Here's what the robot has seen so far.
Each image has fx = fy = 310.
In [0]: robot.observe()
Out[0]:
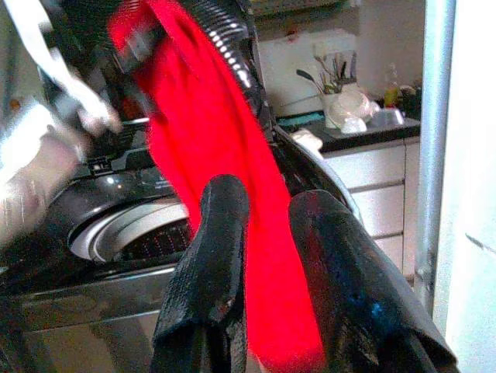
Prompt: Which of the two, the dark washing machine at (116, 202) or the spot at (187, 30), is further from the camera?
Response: dark washing machine at (116, 202)

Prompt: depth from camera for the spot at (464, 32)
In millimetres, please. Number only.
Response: 247

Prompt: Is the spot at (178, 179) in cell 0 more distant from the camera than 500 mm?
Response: No

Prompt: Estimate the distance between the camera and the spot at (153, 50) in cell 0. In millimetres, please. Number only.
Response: 299

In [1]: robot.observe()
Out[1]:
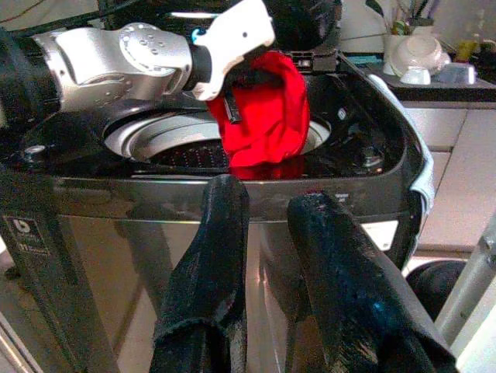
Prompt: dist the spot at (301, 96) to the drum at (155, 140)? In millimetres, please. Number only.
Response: 488

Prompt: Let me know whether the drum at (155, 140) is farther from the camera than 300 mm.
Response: Yes

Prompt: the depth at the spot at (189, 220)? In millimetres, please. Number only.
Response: 366

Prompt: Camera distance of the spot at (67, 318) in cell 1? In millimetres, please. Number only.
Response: 503

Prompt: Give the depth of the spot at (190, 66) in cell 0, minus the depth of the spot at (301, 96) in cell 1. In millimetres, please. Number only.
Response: -92

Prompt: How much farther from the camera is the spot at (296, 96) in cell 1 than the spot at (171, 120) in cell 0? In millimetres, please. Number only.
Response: 67

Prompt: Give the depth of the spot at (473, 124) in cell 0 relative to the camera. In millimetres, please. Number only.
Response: 272

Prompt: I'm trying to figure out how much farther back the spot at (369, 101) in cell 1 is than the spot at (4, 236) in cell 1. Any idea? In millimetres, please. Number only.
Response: 125

